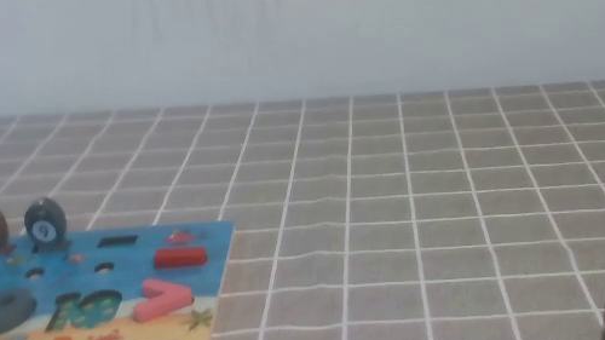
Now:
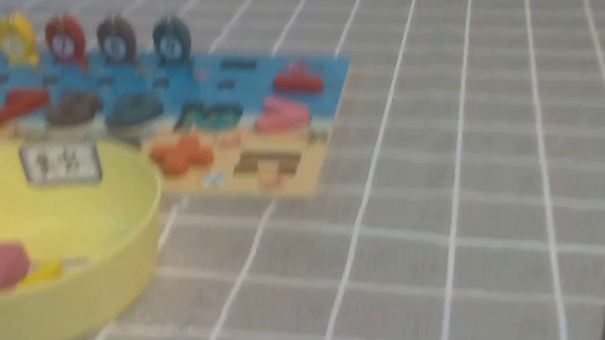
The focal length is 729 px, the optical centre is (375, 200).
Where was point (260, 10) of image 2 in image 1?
[142, 174]
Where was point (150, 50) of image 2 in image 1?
[23, 234]
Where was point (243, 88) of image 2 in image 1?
[123, 270]
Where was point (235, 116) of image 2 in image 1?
[113, 305]
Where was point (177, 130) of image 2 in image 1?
[50, 330]
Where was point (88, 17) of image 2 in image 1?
out of view
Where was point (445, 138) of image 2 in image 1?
[332, 304]
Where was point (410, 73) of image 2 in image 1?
[295, 231]
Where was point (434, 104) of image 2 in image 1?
[320, 266]
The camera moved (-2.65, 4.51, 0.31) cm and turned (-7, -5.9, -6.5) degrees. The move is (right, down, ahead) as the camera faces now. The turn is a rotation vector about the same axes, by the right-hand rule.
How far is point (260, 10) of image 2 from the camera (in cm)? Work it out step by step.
In image 1: (142, 174)
Lens distortion: small
Corrected for the turn = (142, 174) rotated by (7, 5.9, 6.5) degrees = (229, 64)
Shift in y = 64 - 10 = 54 px
Pixels from centre = 64 - 200 = -136 px
Depth = (focal length * move down - pixels from centre * move ahead) / shift = (729 * 4.51 - (-136) * 0.31) / 54 = (3287.79 - (-42.16)) / 54 = 3329.95 / 54 = 61.7 cm
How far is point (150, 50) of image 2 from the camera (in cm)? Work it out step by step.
In image 1: (23, 234)
Lens distortion: small
Corrected for the turn = (23, 234) rotated by (7, 5.9, 6.5) degrees = (113, 111)
Shift in y = 111 - 50 = 61 px
Pixels from centre = 111 - 200 = -89 px
Depth = (focal length * move down - pixels from centre * move ahead) / shift = (729 * 4.51 - (-89) * 0.31) / 61 = (3287.79 - (-27.59)) / 61 = 3315.38 / 61 = 54.4 cm
